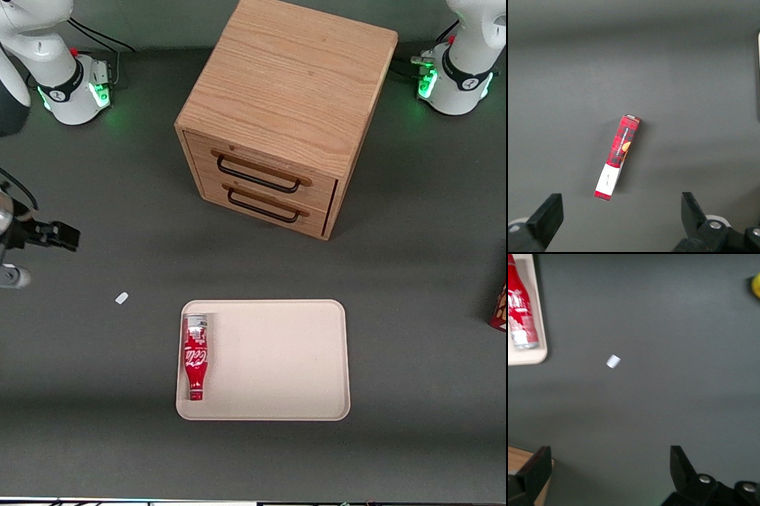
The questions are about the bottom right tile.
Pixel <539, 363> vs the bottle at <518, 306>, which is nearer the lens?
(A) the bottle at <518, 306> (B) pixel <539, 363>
(A) the bottle at <518, 306>

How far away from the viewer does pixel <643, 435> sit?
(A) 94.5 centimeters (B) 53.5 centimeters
(B) 53.5 centimeters

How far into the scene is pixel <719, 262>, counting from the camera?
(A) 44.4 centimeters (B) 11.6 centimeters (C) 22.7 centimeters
(A) 44.4 centimeters

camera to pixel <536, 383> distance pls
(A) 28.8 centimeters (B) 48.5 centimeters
(B) 48.5 centimeters

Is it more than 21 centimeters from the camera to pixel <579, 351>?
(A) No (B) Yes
(B) Yes

